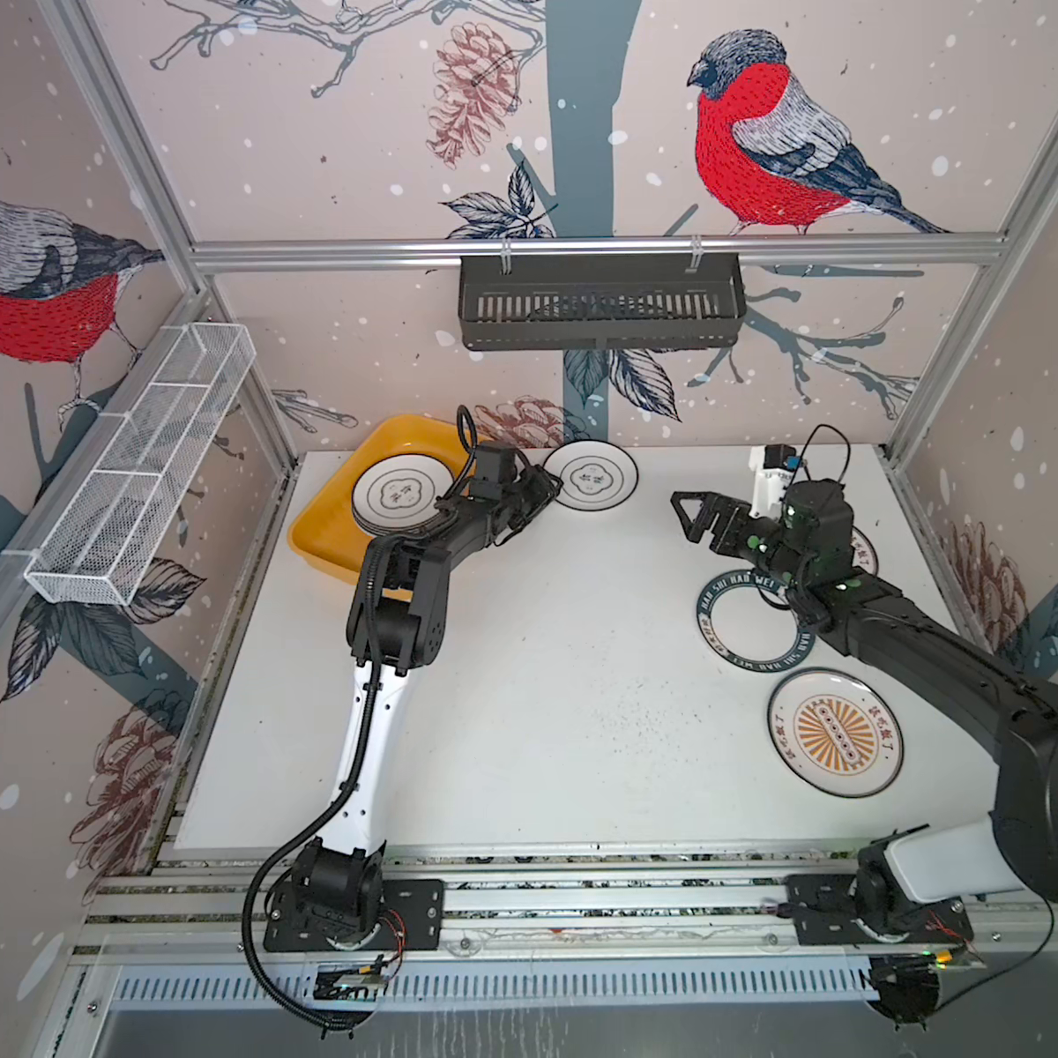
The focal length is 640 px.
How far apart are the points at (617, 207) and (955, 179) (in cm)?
46.7
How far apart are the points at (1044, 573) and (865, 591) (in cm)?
42.3
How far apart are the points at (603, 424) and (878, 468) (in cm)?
52.6
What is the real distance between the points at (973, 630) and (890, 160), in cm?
72.6
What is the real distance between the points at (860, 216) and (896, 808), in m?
0.819
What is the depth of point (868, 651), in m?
0.601
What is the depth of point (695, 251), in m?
0.919
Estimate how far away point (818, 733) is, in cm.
88.0
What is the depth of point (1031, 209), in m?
0.883
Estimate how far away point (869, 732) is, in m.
0.880
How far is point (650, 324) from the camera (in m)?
1.064
